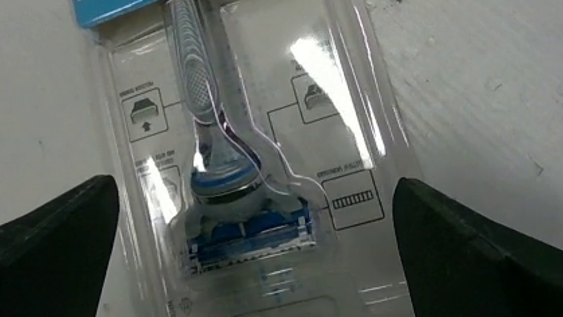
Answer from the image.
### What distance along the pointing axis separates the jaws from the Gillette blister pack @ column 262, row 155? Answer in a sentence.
Moving straight along its axis, the tool tip reaches the level of the Gillette blister pack @ column 262, row 155 after 2 cm.

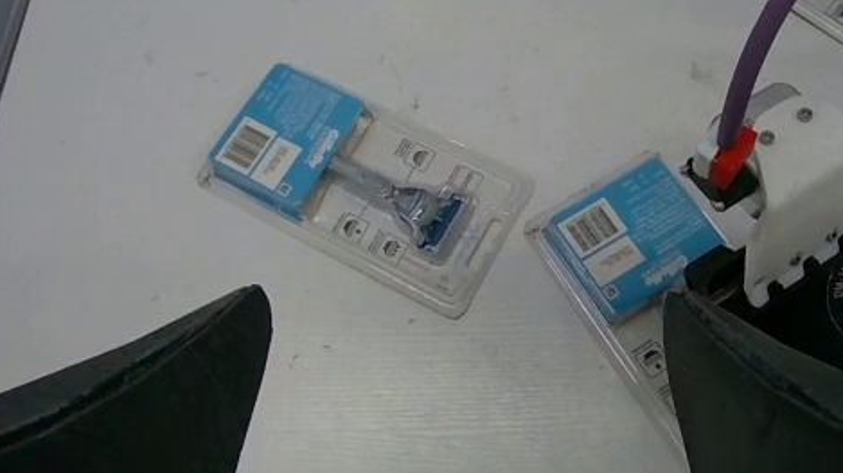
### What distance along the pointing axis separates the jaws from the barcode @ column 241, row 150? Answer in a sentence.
Moving straight along its axis, the tool tip reaches the level of the barcode @ column 241, row 150 after 23 cm.

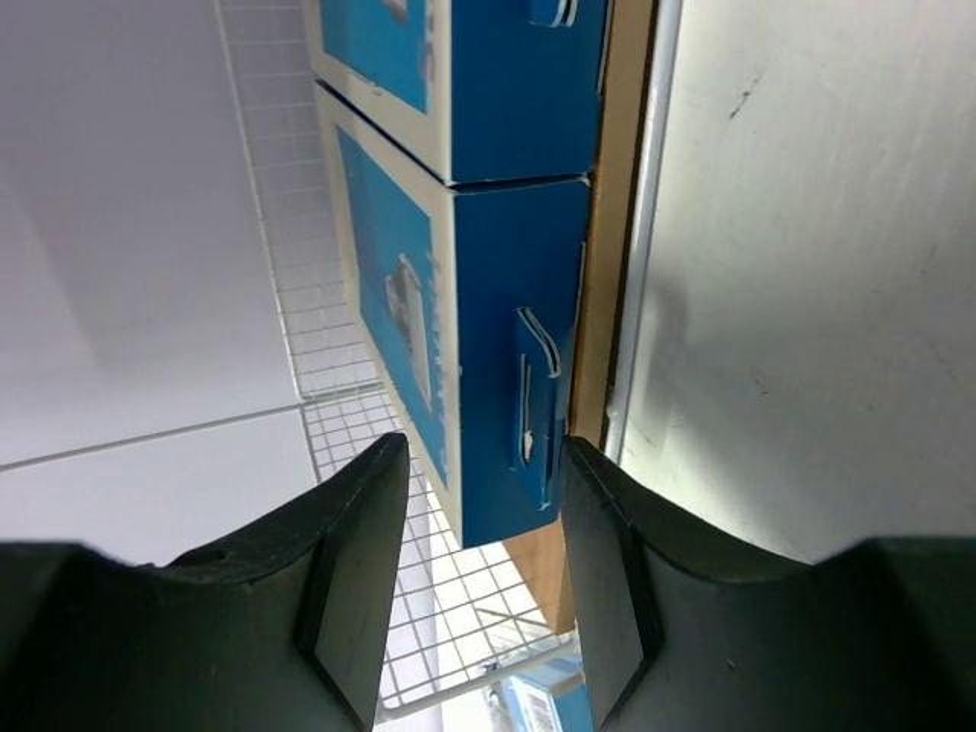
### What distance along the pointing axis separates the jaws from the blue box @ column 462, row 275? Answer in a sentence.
Moving straight along its axis, the tool tip reaches the level of the blue box @ column 462, row 275 after 2 cm.

